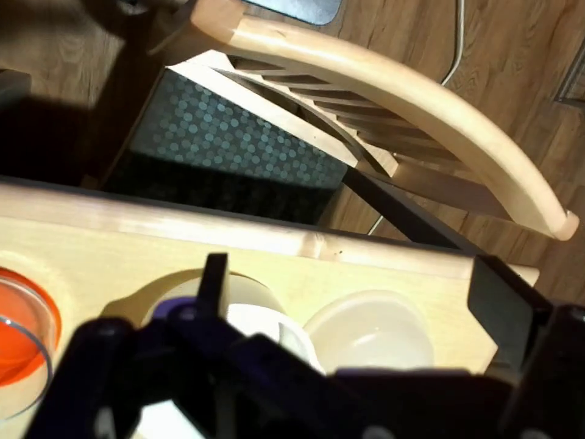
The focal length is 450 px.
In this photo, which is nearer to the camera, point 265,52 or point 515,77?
point 265,52

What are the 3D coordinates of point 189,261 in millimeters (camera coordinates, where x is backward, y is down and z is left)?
(-500, 48, 117)

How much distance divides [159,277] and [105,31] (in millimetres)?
783

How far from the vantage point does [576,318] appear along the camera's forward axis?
0.388ft

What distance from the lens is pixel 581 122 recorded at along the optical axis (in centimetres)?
162.3

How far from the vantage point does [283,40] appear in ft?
1.12

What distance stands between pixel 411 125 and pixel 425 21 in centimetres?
94.0

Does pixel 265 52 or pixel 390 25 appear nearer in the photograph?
pixel 265 52

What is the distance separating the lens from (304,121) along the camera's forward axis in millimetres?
825

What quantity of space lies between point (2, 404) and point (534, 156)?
167.9 cm

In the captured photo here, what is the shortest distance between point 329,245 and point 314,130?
340mm

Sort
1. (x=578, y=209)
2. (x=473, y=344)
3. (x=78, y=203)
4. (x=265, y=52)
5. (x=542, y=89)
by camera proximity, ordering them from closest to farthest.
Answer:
(x=265, y=52) → (x=78, y=203) → (x=473, y=344) → (x=542, y=89) → (x=578, y=209)

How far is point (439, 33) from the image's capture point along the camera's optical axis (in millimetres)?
1318

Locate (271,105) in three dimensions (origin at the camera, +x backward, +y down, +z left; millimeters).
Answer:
(-785, -200, 38)

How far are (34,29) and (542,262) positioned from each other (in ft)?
6.27

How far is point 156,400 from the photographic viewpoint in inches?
4.47

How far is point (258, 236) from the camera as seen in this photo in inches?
20.38

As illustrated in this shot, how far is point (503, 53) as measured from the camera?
1415mm

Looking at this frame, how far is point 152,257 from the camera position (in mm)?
485

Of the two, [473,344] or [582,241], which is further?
[582,241]

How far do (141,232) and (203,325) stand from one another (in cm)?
38.6

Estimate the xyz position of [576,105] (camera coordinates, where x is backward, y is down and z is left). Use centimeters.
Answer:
(-153.9, -37.7, -93.0)

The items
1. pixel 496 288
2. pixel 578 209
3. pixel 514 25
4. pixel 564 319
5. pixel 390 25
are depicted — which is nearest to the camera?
pixel 564 319
